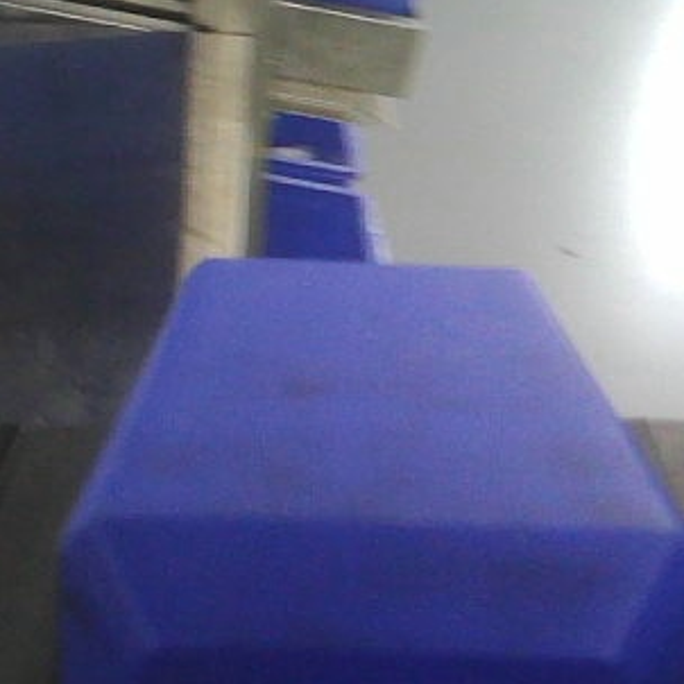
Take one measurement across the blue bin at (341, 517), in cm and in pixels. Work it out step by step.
Real size ≈ 4.0 cm
Edges: (71, 517), (680, 517)
Size in the image = 680 − 71 = 609 px
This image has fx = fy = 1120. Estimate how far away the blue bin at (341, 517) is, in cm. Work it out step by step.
Depth = focal length × real size ÷ size in the image = 1120 × 4.0 ÷ 609 = 7.4 cm
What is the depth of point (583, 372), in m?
0.101
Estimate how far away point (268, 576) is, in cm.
7.1
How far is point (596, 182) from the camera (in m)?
2.316
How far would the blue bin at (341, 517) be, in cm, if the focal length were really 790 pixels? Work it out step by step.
Depth = focal length × real size ÷ size in the image = 790 × 4.0 ÷ 609 = 5.2 cm
